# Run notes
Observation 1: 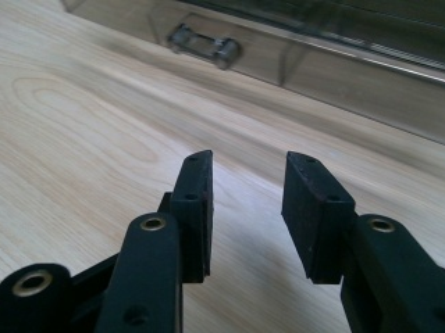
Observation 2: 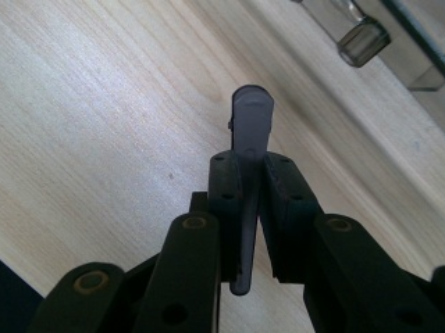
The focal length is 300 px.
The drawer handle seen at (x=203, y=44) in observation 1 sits 5 inches from the camera.
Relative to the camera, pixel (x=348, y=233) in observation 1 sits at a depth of 3 inches.
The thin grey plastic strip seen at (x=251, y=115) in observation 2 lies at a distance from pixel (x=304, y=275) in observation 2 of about 2 inches.
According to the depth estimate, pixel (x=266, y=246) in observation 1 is 5 inches from the camera.
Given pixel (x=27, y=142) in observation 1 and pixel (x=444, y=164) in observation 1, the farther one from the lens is pixel (x=27, y=142) in observation 1.
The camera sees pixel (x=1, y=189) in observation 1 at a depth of 6 inches.
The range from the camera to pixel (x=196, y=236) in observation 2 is 3 inches.
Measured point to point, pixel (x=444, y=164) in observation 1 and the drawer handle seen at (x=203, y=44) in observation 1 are 5 inches apart.
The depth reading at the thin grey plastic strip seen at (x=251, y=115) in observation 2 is 3 inches.
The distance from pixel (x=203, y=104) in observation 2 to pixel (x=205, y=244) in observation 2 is 3 inches.
